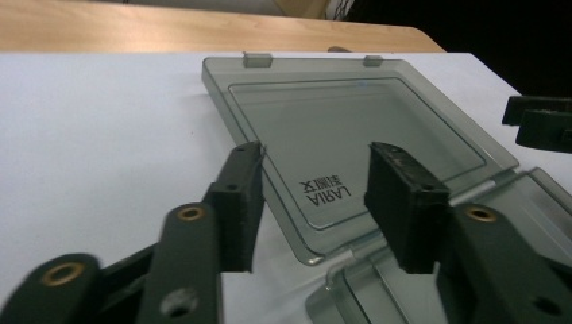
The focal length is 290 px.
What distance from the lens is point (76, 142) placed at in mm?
146

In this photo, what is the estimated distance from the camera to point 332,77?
27.2 centimetres

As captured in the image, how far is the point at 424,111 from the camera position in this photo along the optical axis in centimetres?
28.5

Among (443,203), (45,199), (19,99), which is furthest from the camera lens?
(19,99)

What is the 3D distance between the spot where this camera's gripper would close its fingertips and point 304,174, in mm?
67

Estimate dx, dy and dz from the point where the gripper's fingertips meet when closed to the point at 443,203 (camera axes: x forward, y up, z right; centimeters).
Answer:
(-4.2, -0.3, 2.9)

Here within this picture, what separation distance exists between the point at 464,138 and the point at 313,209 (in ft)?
0.631

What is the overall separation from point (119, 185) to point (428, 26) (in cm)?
126.1

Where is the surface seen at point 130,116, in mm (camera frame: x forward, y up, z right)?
(167, 26, -89)

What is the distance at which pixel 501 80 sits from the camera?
0.422m

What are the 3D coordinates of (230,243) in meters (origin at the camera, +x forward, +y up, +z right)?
(0.074, -0.021, -0.014)

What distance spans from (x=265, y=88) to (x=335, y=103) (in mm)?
60

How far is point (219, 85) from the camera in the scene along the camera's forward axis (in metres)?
0.212

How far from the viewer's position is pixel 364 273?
0.151m

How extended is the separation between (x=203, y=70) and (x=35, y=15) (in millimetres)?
142

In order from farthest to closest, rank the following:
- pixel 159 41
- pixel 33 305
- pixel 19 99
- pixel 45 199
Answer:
pixel 159 41 → pixel 19 99 → pixel 45 199 → pixel 33 305

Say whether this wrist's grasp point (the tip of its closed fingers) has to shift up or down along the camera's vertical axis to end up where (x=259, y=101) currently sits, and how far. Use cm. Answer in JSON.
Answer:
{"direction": "up", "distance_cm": 5.1}

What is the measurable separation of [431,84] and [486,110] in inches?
3.34

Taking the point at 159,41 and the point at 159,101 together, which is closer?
the point at 159,101

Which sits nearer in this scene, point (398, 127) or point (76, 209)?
point (76, 209)

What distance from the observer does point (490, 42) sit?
3.028ft

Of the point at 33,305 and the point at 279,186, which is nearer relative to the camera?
the point at 33,305

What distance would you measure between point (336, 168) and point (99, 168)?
135 mm

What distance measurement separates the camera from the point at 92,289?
52 millimetres

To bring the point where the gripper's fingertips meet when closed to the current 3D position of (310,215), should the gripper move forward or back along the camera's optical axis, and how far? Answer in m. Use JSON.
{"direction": "forward", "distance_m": 0.049}

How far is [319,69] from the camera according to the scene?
10.66 inches

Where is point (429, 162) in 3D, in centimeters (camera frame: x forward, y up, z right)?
(22.9, 0.0, 11.3)
